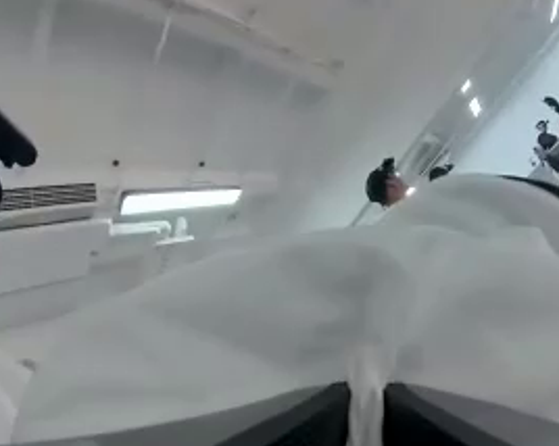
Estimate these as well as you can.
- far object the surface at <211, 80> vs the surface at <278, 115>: surface at <278, 115>
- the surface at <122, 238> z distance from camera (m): 2.44
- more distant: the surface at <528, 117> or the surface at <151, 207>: surface at <528, 117>
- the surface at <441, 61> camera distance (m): 2.87
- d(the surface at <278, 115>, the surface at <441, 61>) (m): 1.90
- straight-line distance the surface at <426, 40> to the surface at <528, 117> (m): 3.94
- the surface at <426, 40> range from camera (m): 2.91
